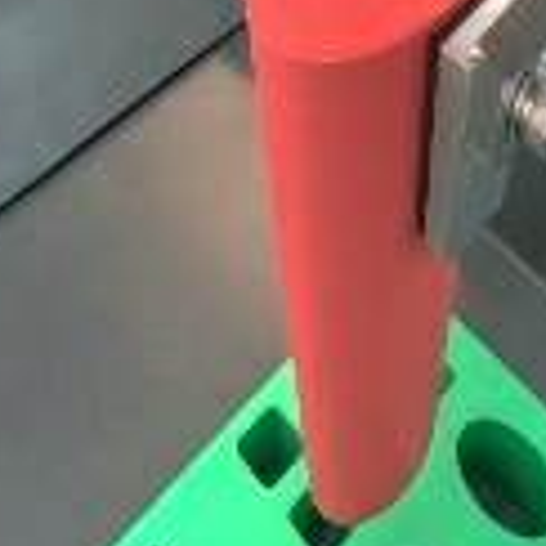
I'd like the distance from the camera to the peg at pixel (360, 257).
5.2 inches.
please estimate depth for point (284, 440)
14.8 inches.
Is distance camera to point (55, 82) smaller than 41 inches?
Yes.
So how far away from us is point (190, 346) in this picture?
17.4 inches.
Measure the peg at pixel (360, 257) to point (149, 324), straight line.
13.3 inches.
